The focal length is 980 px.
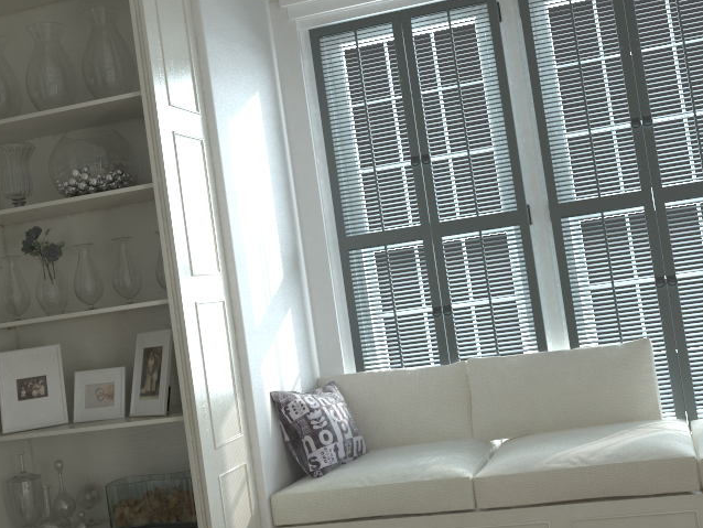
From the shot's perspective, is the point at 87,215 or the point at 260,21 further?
the point at 260,21

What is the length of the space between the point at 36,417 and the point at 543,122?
7.73ft

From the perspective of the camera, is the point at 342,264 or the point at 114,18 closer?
the point at 114,18

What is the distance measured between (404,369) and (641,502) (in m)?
1.27

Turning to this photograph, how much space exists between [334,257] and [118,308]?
4.15 ft

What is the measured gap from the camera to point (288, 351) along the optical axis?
4.12 m

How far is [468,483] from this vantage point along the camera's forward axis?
3.50 m

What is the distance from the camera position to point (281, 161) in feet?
14.3

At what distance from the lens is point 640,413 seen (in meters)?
3.91

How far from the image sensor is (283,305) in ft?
13.6

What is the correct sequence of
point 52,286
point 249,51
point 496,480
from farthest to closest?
point 249,51 > point 52,286 > point 496,480

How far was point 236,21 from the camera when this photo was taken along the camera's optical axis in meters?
4.09

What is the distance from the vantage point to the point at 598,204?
4.08m

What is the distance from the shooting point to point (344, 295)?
4.47 metres

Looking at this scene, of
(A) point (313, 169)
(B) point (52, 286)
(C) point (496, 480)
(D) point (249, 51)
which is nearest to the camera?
(C) point (496, 480)

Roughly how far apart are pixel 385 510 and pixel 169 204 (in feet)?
4.44

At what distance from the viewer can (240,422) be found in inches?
144

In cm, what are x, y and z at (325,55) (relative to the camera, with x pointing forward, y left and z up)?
(443, 12, 95)

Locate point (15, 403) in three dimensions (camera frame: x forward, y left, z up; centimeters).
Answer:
(372, 125, -52)

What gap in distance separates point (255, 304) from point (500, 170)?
1.25 metres

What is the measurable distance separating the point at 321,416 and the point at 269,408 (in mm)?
223

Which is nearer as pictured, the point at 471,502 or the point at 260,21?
the point at 471,502

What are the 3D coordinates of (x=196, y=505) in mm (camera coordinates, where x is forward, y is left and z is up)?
(3345, 522, -815)
